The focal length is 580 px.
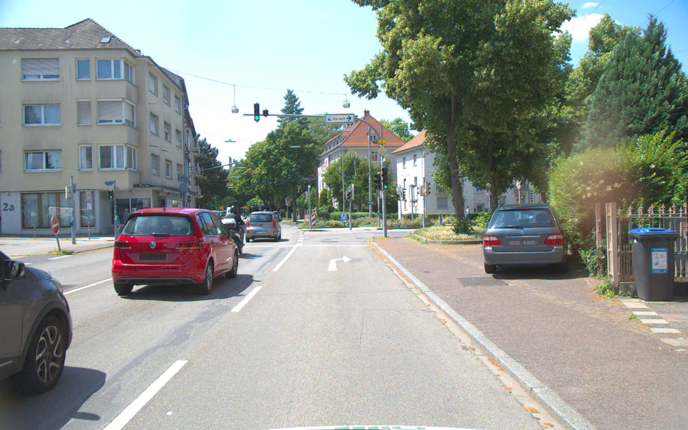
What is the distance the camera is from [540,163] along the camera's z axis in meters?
29.3

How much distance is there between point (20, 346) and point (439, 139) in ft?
68.3

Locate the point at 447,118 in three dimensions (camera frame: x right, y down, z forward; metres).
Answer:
(4.01, -3.66, 23.79)

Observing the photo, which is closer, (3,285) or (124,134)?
(3,285)

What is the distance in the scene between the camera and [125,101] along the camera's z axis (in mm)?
40057

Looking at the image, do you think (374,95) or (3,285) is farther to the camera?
(374,95)

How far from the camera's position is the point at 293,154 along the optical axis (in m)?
80.0

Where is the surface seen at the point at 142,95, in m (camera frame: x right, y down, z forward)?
(-15.18, -8.11, 42.35)

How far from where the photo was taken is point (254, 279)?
13.4 meters

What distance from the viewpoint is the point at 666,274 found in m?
8.83

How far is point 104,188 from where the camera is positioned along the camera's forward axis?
39.7 metres

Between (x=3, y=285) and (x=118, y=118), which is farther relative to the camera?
(x=118, y=118)

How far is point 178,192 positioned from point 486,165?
25.8m

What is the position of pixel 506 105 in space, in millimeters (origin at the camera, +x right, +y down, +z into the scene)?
(6083, -3891, 22371)

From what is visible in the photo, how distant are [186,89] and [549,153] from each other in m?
41.4

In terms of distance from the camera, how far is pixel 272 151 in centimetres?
7767

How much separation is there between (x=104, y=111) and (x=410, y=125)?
23.4m

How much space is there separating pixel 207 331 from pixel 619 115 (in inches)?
502

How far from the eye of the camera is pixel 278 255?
2009cm

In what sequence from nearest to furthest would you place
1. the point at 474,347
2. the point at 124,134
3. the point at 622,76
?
the point at 474,347
the point at 622,76
the point at 124,134

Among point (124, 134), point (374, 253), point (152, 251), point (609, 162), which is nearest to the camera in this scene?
point (152, 251)

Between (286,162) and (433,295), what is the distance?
66.4 metres

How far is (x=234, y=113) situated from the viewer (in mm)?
41222
